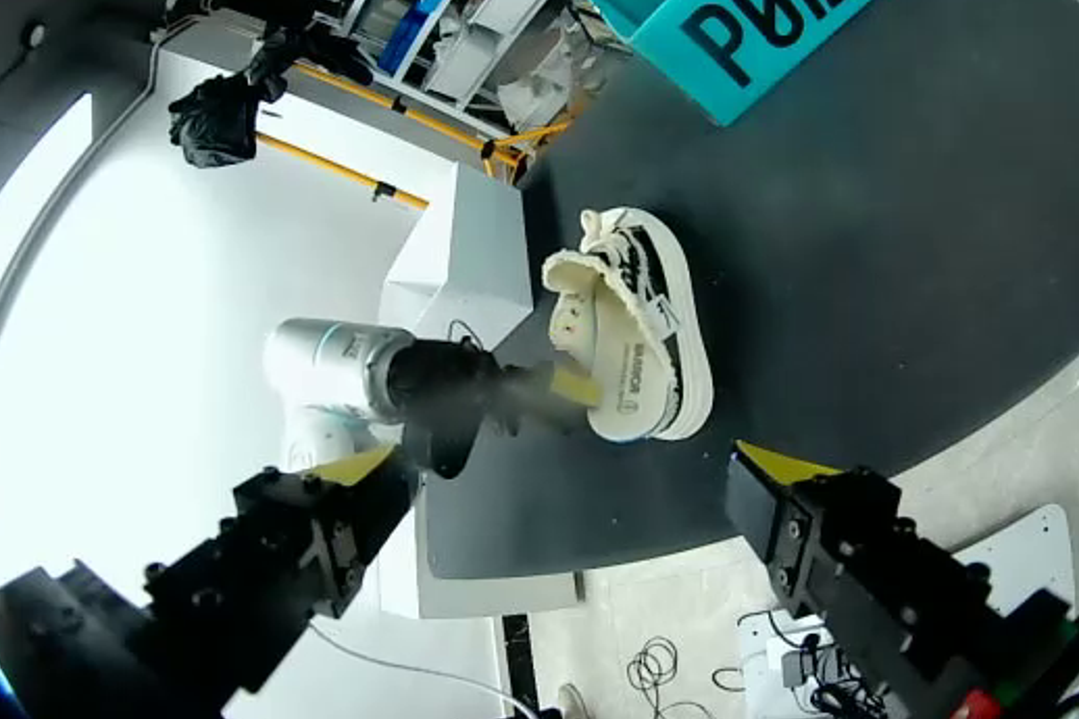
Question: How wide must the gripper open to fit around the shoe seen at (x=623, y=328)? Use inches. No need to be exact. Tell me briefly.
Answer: The width of the shoe seen at (x=623, y=328) is 5 inches.

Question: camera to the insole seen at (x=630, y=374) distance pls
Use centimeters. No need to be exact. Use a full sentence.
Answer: The z-distance from the camera to the insole seen at (x=630, y=374) is 34 centimeters.

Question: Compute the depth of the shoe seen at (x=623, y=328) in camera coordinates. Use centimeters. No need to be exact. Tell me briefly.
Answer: The shoe seen at (x=623, y=328) sits 37 centimeters from the camera.

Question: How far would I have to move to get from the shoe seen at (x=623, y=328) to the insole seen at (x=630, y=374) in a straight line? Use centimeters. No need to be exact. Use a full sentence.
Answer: The direct distance between the shoe seen at (x=623, y=328) and the insole seen at (x=630, y=374) works out to 4 centimeters.

